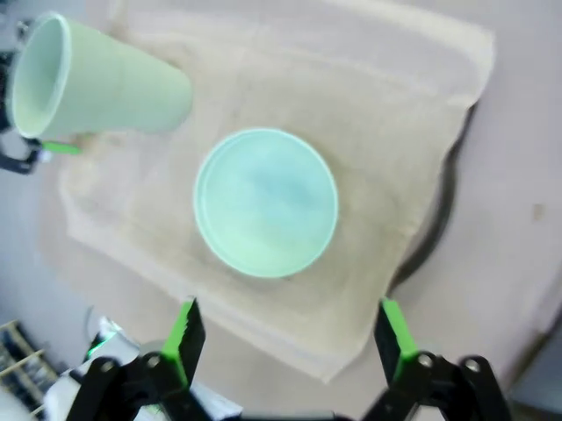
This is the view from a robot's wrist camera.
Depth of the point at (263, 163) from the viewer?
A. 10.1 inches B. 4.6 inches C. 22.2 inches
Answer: A.
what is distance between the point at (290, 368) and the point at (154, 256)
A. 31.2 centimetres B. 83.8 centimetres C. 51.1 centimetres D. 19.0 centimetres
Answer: D.
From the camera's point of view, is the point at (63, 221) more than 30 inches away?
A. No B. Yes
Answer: A.
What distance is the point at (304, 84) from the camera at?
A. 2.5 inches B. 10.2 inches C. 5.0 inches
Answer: B.
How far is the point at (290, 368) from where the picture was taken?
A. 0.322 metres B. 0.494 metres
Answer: A.
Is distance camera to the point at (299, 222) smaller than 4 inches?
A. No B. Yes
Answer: A.
